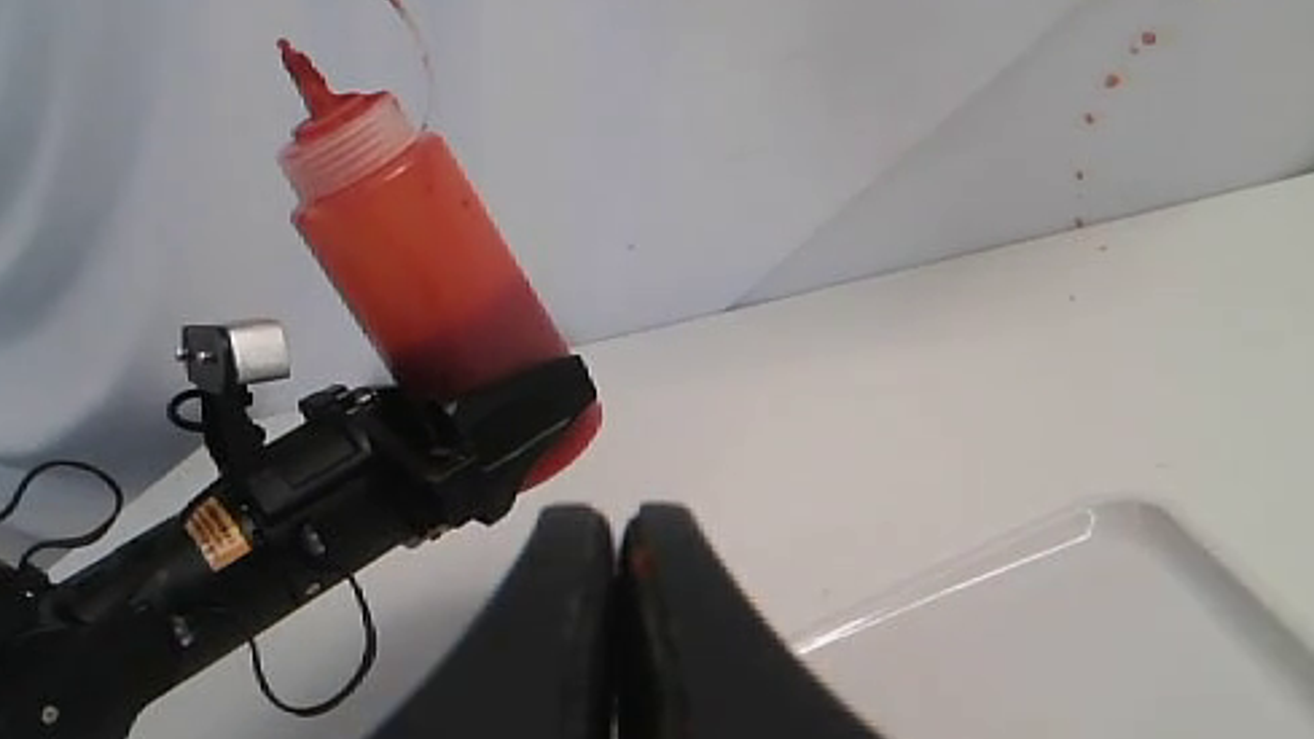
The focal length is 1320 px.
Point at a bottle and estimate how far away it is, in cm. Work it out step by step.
Location: (423, 262)
Endpoints: (319, 260), (462, 174)
Size in the image = sqrt((462 - 319)^2 + (260 - 174)^2) = 167 px
Physical size ≈ 5.8 cm
Depth = focal length * physical size / size in the image = 1320 * 5.8 / 167 = 45.8 cm
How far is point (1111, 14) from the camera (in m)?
0.700
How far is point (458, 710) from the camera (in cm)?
8.0
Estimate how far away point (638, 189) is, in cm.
91.6
